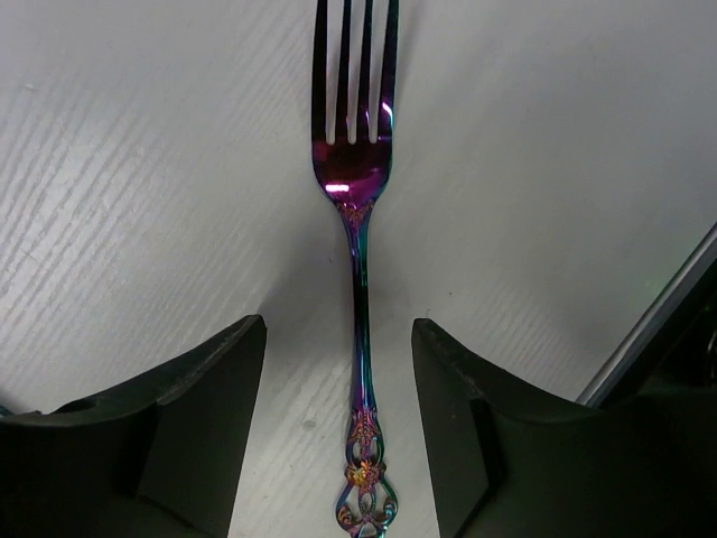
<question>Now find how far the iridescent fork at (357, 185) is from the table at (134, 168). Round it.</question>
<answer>~7 centimetres</answer>
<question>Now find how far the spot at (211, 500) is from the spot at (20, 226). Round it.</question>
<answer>~10 centimetres</answer>
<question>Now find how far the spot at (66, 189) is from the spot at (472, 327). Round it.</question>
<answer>~14 centimetres</answer>
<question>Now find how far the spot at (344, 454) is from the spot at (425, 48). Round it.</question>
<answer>~15 centimetres</answer>
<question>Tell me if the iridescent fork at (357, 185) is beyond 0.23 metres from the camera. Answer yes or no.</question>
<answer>no</answer>
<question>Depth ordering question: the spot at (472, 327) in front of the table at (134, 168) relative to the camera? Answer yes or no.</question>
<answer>no</answer>
